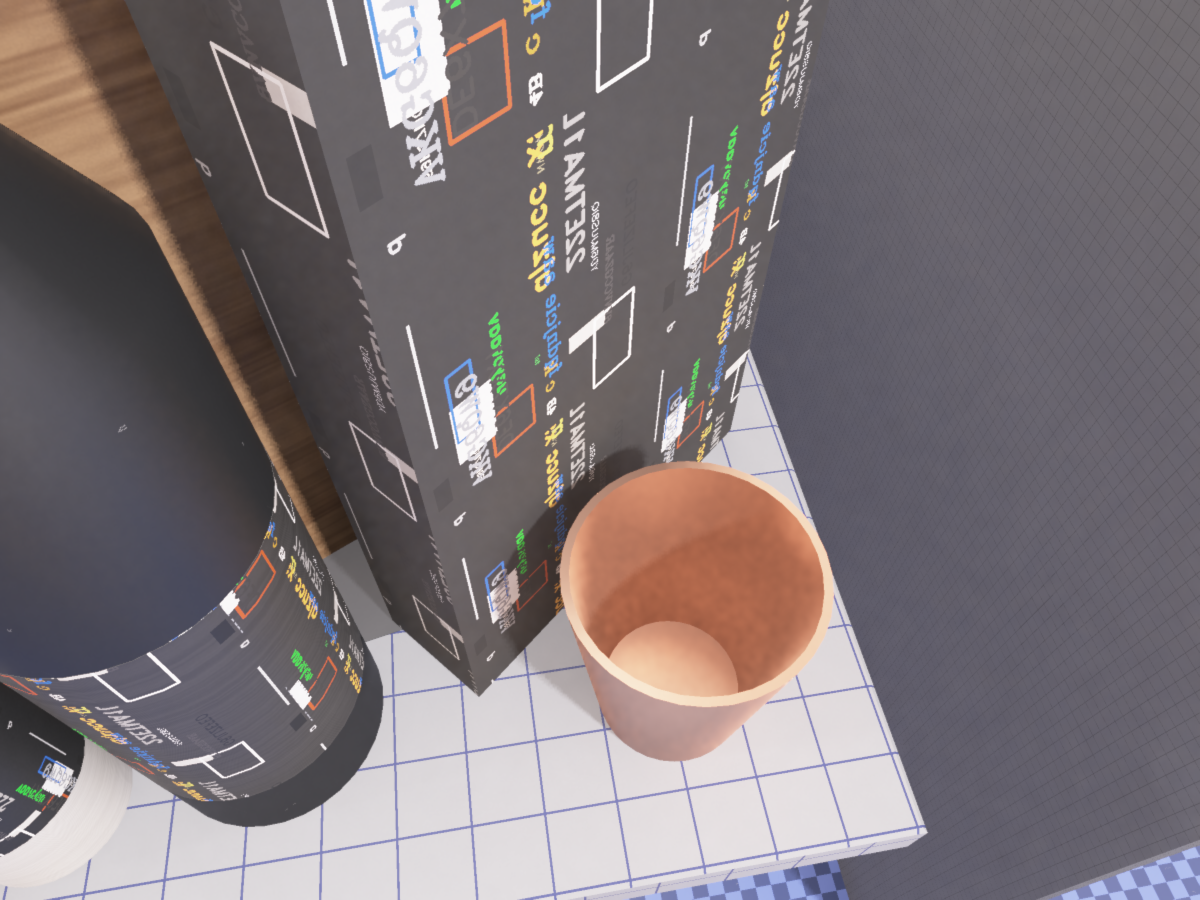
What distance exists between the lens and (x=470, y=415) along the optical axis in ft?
0.75

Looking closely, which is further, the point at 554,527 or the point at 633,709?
the point at 554,527

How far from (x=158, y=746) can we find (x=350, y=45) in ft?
0.67

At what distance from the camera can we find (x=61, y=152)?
212mm

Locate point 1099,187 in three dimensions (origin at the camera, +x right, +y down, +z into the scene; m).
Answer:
(0.266, -0.140, 0.451)

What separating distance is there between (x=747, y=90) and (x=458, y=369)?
0.12 m

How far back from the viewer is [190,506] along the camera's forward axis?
189 millimetres

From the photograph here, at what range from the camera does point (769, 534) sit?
30.8cm

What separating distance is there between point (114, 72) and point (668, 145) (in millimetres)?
140

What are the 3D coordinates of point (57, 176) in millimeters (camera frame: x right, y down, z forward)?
(-101, -51, 158)

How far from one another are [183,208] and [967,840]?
0.72 m

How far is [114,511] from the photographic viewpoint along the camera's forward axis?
17.0 centimetres

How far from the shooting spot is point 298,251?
17.9cm

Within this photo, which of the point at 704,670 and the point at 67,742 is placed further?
the point at 704,670

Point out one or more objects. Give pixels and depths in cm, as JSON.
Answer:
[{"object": "cup", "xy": [692, 602], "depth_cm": 36.2}]

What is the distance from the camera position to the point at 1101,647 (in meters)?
0.50

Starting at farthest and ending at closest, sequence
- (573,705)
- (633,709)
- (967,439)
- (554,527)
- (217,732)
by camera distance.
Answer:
1. (967,439)
2. (573,705)
3. (554,527)
4. (633,709)
5. (217,732)

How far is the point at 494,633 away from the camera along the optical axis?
0.33 meters
